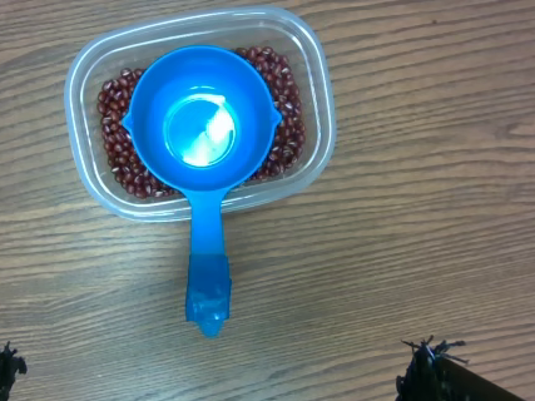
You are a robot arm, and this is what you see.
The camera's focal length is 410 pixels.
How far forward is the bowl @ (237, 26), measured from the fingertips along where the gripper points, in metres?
0.198

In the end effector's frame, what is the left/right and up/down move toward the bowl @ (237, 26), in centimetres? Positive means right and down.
[1.5, -7.8]

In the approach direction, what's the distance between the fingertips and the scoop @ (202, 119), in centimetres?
20.8

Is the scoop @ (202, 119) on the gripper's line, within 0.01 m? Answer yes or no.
no

